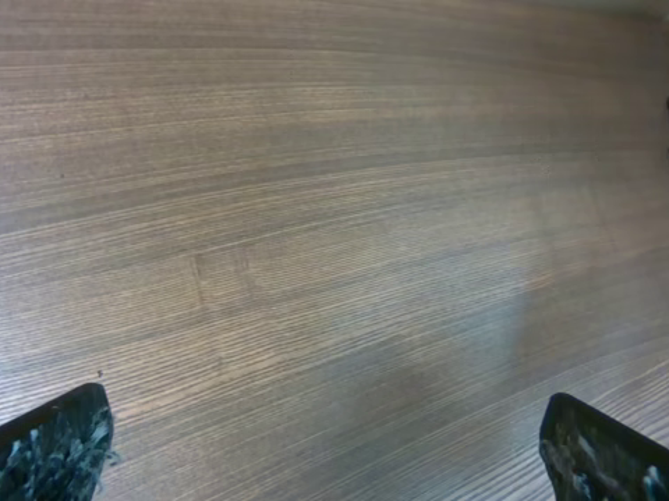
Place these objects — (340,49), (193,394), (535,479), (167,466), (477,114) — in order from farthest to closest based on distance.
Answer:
(477,114), (340,49), (535,479), (193,394), (167,466)

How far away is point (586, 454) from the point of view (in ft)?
0.262

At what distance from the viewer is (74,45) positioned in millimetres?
348

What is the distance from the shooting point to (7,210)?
0.290 meters

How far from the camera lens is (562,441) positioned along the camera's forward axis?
8.8 centimetres

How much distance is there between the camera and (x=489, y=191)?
47.9 centimetres

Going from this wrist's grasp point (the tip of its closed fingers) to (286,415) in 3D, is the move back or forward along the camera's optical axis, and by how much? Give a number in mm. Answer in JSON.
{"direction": "forward", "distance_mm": 221}

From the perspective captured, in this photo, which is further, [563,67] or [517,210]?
[563,67]

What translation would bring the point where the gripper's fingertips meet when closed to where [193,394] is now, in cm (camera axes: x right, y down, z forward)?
(-9.2, 6.1, 20.2)

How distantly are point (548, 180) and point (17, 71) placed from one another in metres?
0.522

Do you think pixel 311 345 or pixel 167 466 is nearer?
pixel 167 466

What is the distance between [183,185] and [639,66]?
2.486 feet

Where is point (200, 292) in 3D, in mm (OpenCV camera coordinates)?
(-96, 30, 322)

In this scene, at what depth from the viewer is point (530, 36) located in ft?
2.031

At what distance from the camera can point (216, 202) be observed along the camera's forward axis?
0.351m

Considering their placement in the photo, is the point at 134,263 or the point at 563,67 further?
the point at 563,67

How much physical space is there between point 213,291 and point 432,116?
303 millimetres

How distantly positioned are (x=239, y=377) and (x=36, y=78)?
0.863 ft

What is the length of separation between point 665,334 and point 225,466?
0.507 metres

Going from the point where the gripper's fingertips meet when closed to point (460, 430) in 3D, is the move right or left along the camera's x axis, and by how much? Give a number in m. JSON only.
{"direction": "right", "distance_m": 0.104}

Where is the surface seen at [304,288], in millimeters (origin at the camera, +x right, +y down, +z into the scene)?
(-24, 30, 355)

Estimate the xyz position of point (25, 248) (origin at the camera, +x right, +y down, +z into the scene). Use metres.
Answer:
(-0.199, -0.001, 0.287)

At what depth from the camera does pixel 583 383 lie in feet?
1.439

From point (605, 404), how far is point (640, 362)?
0.081 m

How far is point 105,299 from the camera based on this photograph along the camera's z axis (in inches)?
11.64

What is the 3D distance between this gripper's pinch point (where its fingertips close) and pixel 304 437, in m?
0.242

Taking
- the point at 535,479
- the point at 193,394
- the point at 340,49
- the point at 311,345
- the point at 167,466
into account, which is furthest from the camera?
the point at 340,49
